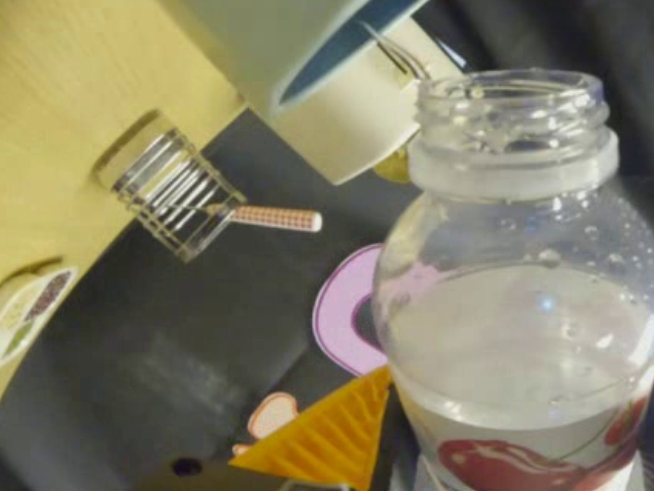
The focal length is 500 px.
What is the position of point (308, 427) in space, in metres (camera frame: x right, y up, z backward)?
(-0.009, -0.051, -0.120)

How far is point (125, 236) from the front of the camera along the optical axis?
0.80 metres

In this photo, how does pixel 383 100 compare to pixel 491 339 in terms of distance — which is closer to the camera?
pixel 491 339

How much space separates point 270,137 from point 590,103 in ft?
2.89

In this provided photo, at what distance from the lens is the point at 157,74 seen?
0.35 metres

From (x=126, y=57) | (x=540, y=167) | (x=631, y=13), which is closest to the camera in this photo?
(x=540, y=167)

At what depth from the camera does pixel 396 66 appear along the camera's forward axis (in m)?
0.44

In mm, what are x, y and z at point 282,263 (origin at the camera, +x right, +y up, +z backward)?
(-80, -38, -895)

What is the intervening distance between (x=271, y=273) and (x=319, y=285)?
9.1 cm

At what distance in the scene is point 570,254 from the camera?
8.4 centimetres

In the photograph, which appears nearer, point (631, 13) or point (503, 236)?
point (503, 236)

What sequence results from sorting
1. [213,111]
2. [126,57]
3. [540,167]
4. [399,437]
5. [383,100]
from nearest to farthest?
[540,167]
[399,437]
[126,57]
[383,100]
[213,111]

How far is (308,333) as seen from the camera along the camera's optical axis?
35.01 inches

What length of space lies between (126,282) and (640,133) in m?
1.09

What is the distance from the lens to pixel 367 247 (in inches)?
37.85

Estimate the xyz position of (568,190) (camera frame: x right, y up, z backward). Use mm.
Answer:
(42, 11, -81)

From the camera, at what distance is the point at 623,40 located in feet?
2.53

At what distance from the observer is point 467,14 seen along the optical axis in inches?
39.64

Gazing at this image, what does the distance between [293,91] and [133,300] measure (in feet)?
2.53

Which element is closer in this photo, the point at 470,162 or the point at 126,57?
the point at 470,162

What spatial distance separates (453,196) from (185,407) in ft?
2.69

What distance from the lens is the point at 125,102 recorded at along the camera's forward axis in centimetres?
34.6

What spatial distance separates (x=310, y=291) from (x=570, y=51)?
2.507ft
